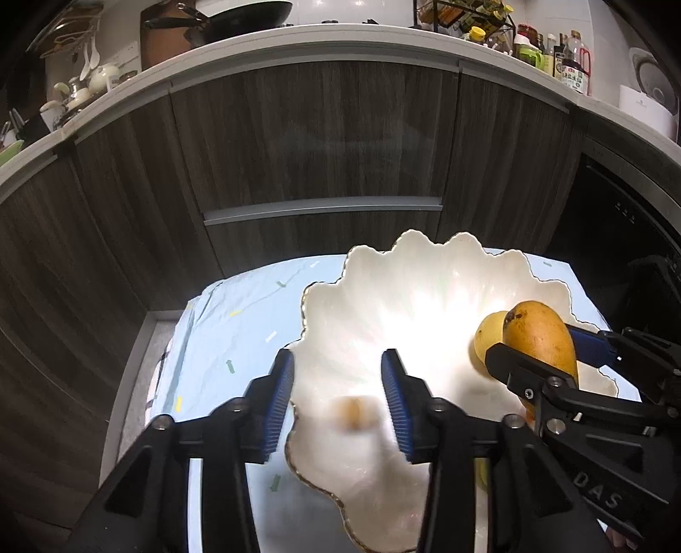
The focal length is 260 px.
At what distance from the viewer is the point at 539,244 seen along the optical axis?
2.123 ft

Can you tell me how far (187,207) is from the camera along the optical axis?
0.534m

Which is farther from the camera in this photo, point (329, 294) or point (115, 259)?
point (115, 259)

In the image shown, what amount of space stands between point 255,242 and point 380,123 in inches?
15.90

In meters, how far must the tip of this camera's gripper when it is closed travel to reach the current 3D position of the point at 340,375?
0.073

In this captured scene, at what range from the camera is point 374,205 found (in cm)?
57.0

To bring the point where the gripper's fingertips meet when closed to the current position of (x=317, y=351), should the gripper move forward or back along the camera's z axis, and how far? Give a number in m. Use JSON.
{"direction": "forward", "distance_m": 0.057}

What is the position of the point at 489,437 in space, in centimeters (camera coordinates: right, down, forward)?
(4.8, 4.7, 6.2)

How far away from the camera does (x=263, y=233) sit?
607 millimetres

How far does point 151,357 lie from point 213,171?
69.8cm

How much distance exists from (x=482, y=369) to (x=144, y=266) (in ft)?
2.817

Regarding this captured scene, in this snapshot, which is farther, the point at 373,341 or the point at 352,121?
the point at 352,121

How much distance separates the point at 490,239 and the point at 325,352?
671 millimetres

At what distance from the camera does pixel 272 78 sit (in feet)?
1.168

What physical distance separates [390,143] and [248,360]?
1.570 ft

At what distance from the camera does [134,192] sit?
0.472 m

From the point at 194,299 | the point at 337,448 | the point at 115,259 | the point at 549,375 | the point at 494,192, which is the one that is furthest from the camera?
the point at 115,259

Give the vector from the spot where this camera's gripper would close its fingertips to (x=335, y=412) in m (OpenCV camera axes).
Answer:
(-0.001, 0.054, 0.043)

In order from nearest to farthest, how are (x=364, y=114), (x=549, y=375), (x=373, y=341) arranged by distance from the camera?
(x=549, y=375), (x=373, y=341), (x=364, y=114)

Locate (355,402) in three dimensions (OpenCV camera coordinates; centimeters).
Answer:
(1.4, 8.8, 19.0)

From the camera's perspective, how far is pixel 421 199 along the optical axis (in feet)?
1.863

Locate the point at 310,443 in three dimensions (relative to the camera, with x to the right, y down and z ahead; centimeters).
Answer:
(-1.6, 9.1, 13.5)

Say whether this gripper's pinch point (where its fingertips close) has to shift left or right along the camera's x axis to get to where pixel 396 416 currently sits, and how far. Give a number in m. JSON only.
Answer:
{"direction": "right", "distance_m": 0.022}

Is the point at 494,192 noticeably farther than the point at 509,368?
Yes

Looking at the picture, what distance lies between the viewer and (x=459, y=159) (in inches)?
19.29

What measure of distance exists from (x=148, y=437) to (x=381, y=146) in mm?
560

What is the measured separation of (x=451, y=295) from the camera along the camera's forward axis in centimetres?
25.1
